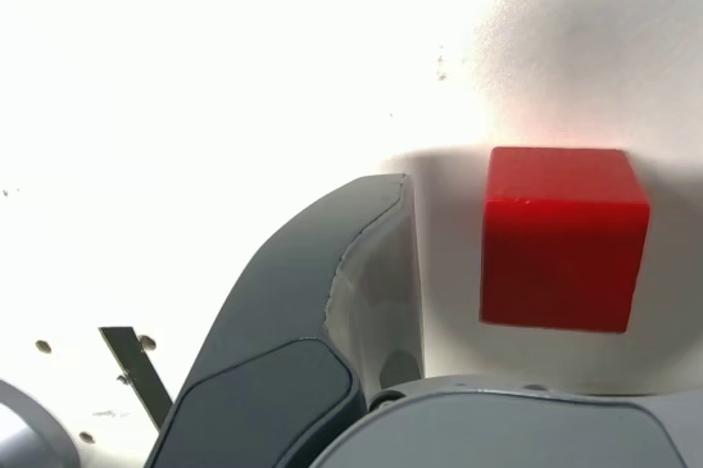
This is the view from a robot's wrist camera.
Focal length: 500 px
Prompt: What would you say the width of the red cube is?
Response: approx. 3.7 centimeters

